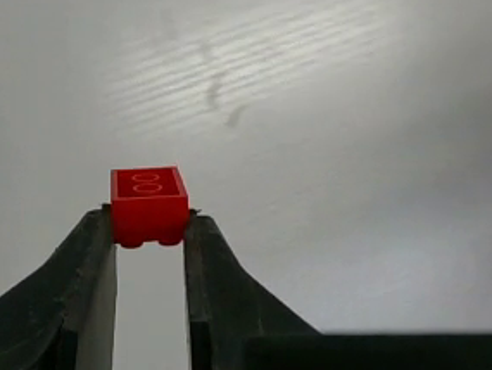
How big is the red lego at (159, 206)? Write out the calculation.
True size: about 1.5 cm
Edges: (110, 210), (188, 205)
Size in pixels = sqrt((188 - 110)^2 + (210 - 205)^2) = 78 px
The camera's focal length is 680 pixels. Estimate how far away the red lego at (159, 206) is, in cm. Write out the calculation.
Distance = focal length * true size / size in pixels = 680 * 1.5 / 78 = 13.1 cm
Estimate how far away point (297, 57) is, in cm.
34.7
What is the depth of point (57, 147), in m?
0.319
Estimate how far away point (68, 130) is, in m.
0.320
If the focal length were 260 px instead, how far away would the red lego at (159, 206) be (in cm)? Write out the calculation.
Distance = focal length * true size / size in pixels = 260 * 1.5 / 78 = 5.0 cm
